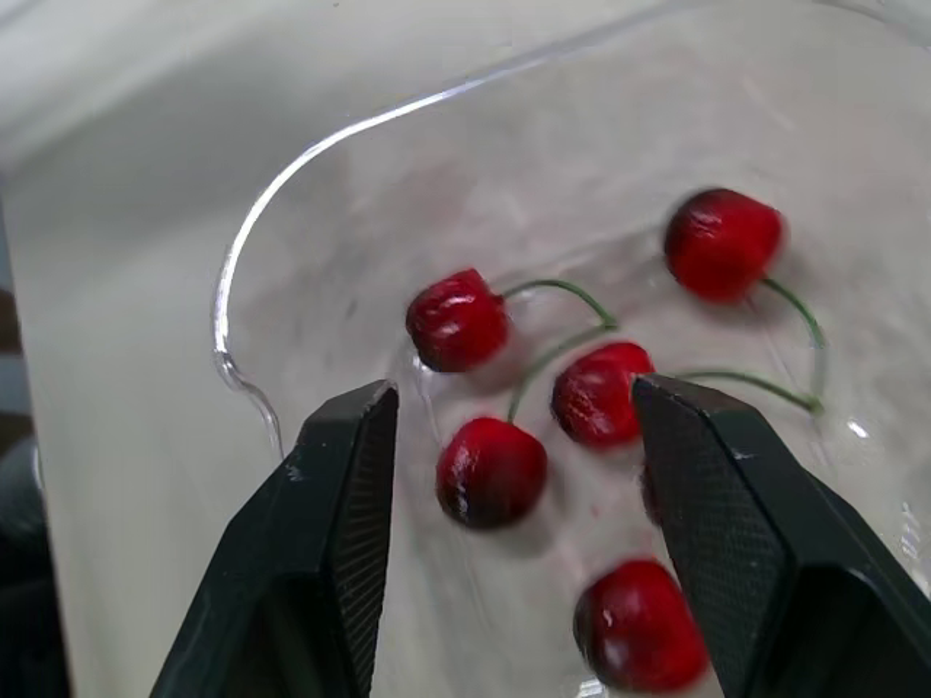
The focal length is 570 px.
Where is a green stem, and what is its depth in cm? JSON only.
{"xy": [809, 403], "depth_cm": 16.0}
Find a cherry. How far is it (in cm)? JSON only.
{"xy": [722, 233], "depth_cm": 15.6}
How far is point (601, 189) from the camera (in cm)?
19.5
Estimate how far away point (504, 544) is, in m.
0.168
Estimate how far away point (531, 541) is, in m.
0.167
